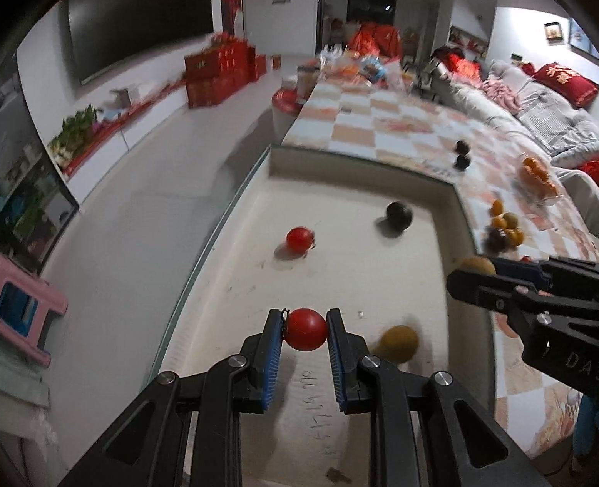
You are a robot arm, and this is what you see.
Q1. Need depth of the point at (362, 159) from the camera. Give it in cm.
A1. 23.4 cm

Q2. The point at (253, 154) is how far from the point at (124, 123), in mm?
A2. 1021 mm

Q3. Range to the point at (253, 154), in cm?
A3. 130.3 cm

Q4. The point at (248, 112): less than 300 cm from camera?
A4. yes

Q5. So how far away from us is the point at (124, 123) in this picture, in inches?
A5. 45.8 in

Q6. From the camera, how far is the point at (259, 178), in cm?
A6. 23.0 cm

